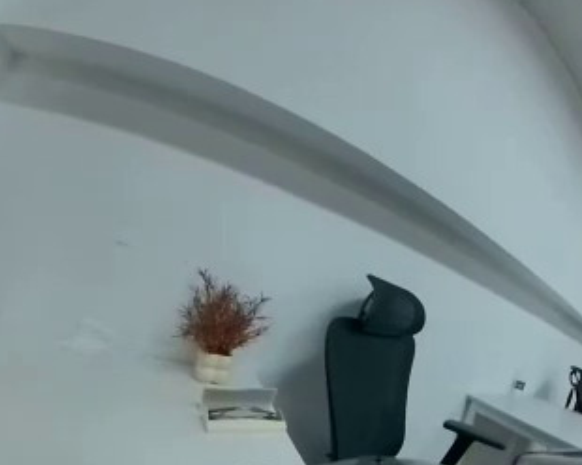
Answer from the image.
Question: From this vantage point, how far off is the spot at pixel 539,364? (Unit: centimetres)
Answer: 133.0 cm.

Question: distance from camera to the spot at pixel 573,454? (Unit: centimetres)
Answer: 5.5 cm.

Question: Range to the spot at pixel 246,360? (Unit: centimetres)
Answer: 81.1 cm.

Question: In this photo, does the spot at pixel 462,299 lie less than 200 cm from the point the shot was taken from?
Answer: Yes.

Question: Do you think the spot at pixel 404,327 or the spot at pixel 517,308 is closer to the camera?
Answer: The spot at pixel 404,327.

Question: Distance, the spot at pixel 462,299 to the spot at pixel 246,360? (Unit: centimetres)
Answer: 95.5 cm.

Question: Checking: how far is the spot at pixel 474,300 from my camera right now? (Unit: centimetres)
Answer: 111.1 cm.

